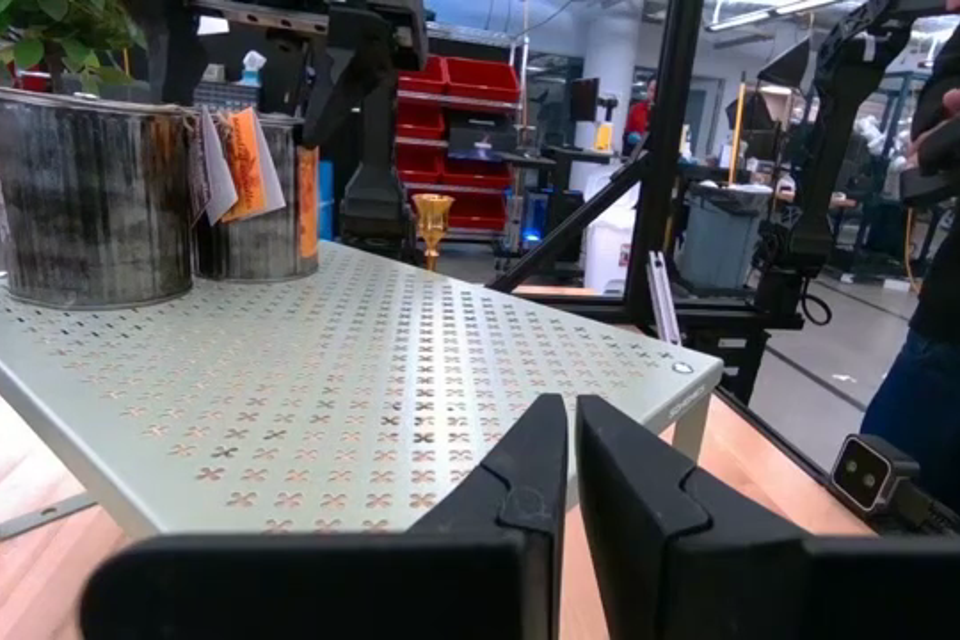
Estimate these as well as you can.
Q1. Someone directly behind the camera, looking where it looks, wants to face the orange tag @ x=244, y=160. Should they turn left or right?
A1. Left.

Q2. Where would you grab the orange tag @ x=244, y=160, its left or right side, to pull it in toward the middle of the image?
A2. Right.

